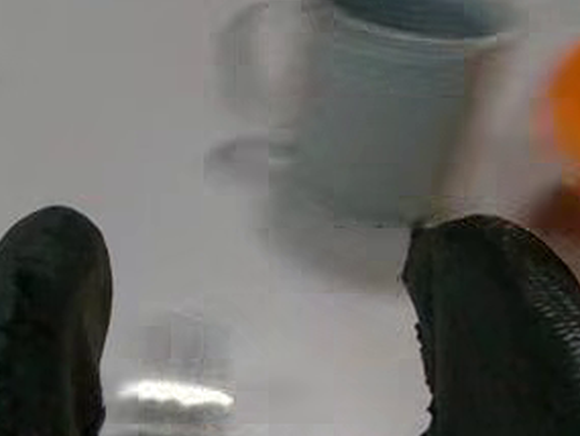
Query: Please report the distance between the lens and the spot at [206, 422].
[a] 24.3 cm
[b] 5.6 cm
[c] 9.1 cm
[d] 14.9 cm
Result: [a] 24.3 cm
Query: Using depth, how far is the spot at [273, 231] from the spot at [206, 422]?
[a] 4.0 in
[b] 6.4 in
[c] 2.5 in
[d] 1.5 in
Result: [a] 4.0 in
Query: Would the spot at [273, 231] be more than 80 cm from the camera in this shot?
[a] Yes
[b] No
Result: [b] No
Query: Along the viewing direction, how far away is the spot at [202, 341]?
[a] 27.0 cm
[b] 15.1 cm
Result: [a] 27.0 cm
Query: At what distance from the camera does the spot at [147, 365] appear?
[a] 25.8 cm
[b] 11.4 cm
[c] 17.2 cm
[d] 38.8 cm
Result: [a] 25.8 cm
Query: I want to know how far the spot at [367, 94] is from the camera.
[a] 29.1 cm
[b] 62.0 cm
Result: [a] 29.1 cm
